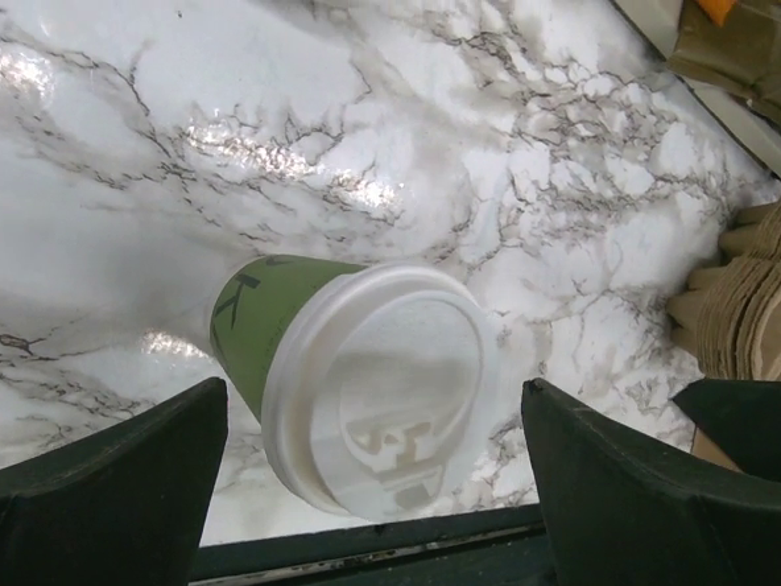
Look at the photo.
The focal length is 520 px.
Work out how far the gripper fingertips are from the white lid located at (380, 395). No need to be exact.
about 12 mm
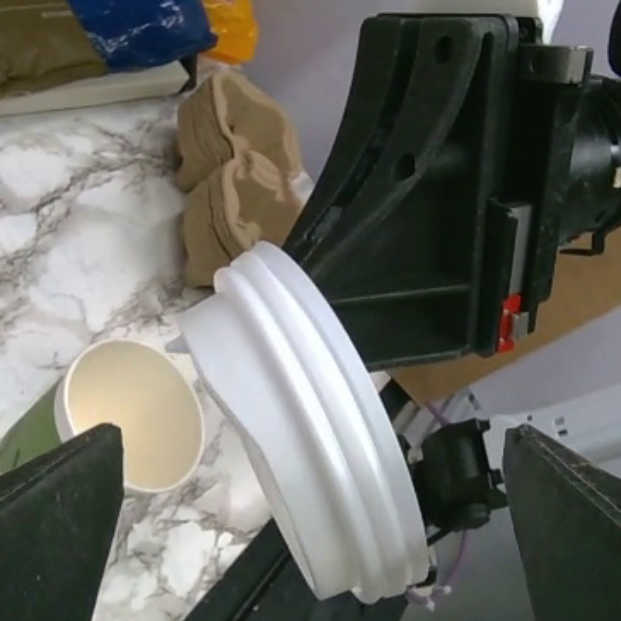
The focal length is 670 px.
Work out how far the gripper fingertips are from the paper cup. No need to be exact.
about 261 mm
